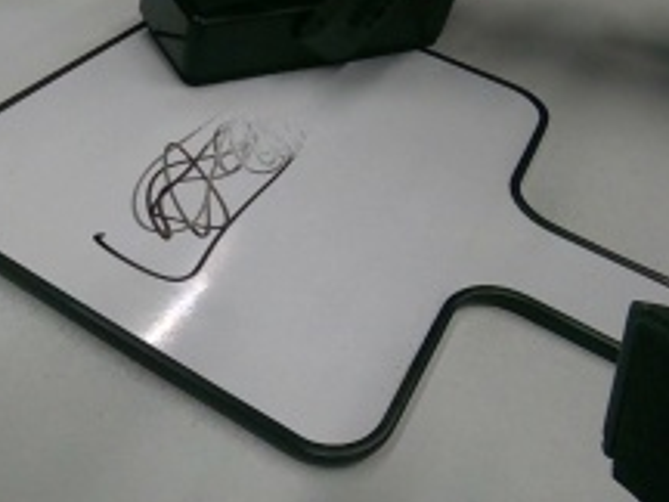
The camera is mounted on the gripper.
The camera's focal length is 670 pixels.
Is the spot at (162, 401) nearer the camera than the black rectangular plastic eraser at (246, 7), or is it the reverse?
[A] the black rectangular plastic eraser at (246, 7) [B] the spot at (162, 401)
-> [B] the spot at (162, 401)
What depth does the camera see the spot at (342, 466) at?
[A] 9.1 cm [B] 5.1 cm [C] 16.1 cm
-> [C] 16.1 cm
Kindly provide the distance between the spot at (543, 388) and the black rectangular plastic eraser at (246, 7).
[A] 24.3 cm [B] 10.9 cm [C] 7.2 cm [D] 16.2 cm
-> [D] 16.2 cm
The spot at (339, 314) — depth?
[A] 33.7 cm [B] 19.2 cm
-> [B] 19.2 cm
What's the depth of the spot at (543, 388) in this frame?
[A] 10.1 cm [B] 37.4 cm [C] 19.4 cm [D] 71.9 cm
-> [C] 19.4 cm
